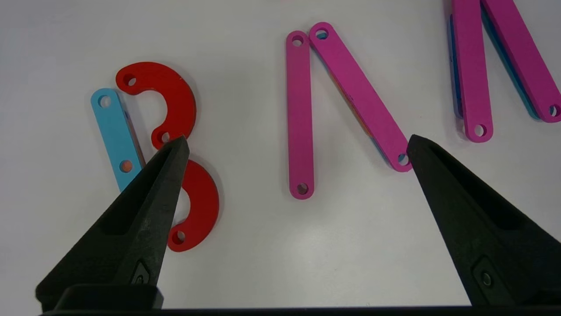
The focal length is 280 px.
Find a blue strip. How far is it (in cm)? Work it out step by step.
Pixel: (115, 136)
Edge pixels: (103, 142), (132, 133)
Apparent size = √((132 − 103)² + (142 − 133)²) = 30 px
True size ≈ 2.2 cm
Depth = focal length × true size ÷ apparent size = 280 × 2.2 ÷ 30 = 20.5 cm
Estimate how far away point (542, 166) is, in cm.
21.9
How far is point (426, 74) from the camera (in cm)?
22.2
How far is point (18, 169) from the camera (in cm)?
21.2
